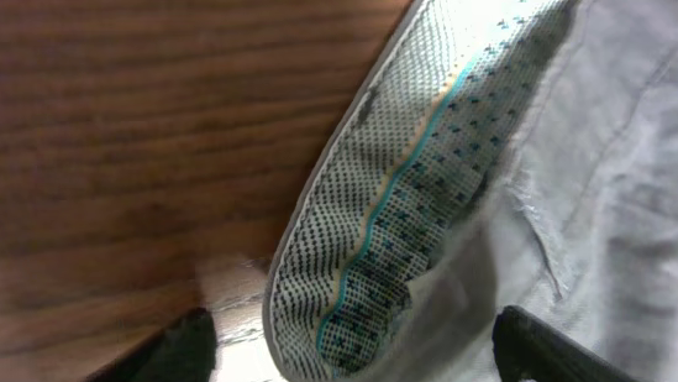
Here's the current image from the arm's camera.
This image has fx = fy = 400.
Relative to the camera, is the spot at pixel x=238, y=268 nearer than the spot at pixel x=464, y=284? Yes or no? yes
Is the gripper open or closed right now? It looks open.
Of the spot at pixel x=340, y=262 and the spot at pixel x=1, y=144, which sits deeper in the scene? the spot at pixel x=340, y=262
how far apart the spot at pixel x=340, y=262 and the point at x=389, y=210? about 0.8 inches
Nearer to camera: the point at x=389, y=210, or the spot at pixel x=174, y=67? the spot at pixel x=174, y=67
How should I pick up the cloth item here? Pinch a raised fold gently and lift slowly so the fabric doesn't snag or slip.
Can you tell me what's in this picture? A grey piece of fabric with a patterned band edged by yellow and teal stripes lies on a dark brown wood-grain surface, with two blurry dark gripper tips at the bottom.
